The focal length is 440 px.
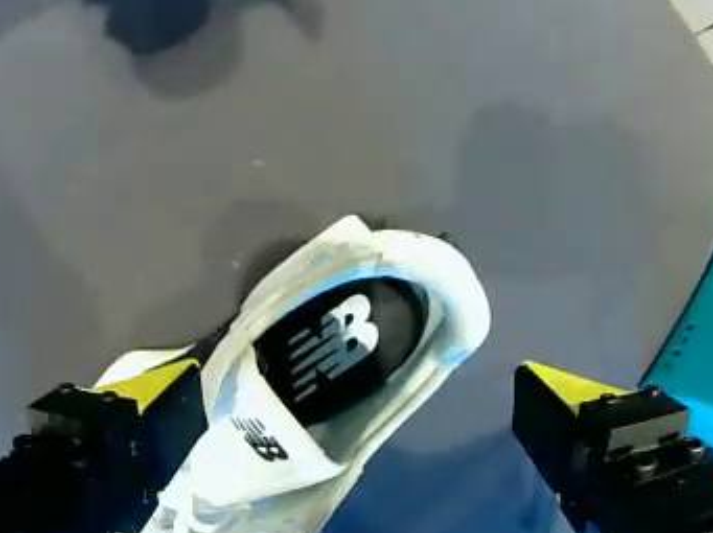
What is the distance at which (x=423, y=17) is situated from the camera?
0.265m

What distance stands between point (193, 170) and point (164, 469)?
19.3cm

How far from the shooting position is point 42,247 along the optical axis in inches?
8.78

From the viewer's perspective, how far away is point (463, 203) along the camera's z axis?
0.270 m

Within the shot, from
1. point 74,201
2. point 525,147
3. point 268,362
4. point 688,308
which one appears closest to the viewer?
point 268,362

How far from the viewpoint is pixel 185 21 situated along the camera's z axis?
236 mm

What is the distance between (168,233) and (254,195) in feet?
0.182

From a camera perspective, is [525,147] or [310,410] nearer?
[310,410]

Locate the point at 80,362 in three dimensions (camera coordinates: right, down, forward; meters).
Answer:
(-0.168, 0.064, 0.229)

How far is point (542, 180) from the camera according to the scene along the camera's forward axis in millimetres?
282

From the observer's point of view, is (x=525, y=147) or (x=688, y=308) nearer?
(x=525, y=147)

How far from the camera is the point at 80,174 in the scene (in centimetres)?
22.7

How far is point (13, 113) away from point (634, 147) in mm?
466

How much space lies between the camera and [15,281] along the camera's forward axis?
0.219 metres

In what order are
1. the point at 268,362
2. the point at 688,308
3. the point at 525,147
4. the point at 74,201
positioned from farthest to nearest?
the point at 688,308 → the point at 525,147 → the point at 74,201 → the point at 268,362

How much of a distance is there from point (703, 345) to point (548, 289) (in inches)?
6.01

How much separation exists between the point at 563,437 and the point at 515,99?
0.259m

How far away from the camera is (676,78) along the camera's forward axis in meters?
0.313

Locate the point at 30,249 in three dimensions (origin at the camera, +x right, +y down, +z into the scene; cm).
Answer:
(-20.4, -0.3, 22.1)

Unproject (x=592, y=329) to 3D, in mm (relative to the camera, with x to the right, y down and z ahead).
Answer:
(173, 51, 291)

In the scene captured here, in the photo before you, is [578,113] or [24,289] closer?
[24,289]

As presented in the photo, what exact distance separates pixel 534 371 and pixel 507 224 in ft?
0.634

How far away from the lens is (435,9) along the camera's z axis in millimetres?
266
